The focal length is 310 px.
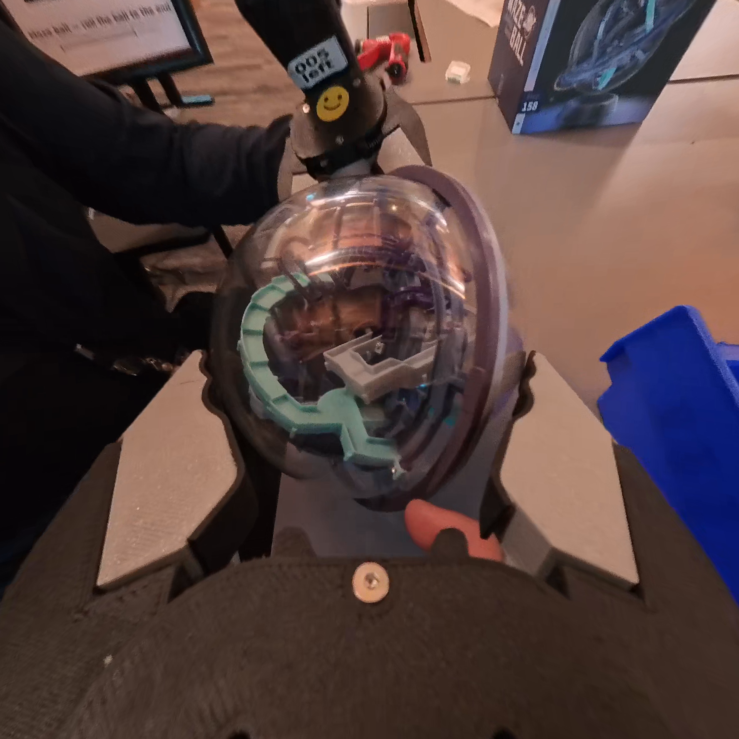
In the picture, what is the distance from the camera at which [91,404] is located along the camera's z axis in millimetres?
302

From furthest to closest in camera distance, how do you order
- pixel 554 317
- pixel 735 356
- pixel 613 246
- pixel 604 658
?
pixel 613 246, pixel 554 317, pixel 735 356, pixel 604 658

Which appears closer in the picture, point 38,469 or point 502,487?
point 502,487

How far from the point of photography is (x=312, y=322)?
0.386ft

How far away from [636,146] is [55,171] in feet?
2.174

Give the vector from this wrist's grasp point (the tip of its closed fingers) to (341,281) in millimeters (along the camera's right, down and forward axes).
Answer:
(-10, -19, -36)

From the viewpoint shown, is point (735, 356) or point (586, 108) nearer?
point (735, 356)

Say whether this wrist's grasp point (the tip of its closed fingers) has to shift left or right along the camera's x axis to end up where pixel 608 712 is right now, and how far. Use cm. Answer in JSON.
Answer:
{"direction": "right", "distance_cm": 3.0}

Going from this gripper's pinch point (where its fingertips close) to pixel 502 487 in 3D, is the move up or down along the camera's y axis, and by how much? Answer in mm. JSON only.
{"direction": "down", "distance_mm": 40}

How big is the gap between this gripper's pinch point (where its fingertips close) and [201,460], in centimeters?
9.5

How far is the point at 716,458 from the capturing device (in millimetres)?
132

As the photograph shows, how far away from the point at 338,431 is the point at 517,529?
0.062 m

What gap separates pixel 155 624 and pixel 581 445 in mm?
95

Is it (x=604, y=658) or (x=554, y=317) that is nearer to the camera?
(x=604, y=658)

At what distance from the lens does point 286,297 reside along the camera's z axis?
0.396ft

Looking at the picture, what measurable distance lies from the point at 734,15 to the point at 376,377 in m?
1.010

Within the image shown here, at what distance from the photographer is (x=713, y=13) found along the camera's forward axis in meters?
0.559

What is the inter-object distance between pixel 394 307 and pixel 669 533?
0.090 m

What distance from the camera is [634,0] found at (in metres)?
0.314

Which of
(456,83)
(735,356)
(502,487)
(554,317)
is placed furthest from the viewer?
(456,83)

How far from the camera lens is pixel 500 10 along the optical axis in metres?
0.651

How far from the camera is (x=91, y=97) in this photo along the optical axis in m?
0.311

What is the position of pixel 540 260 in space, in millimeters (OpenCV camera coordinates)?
(167, -106, 303)

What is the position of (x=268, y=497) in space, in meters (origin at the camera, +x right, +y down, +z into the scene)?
(-0.116, 0.146, 0.355)

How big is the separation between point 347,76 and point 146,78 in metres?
0.493

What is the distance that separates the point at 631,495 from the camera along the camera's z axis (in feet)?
0.224

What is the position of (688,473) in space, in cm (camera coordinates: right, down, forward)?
(15.2, 5.0, 14.8)
